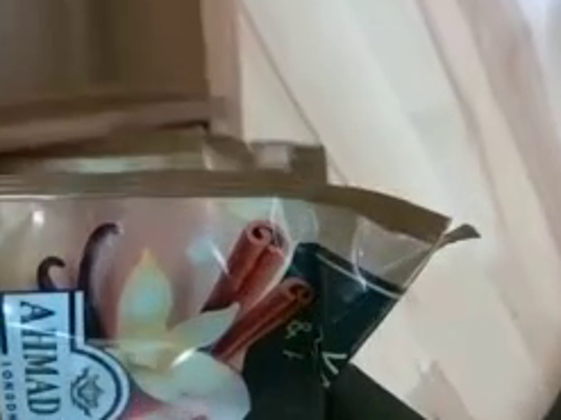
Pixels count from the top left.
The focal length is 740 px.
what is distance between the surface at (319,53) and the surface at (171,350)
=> ~5.8 inches
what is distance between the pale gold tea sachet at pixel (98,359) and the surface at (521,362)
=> ~11.3 inches
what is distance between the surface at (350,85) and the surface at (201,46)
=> ~4.2 inches
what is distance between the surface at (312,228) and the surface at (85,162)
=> ~1.6 inches
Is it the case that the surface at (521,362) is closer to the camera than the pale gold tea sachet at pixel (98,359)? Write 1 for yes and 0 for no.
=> 0
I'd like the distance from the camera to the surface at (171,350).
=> ~4.1 inches
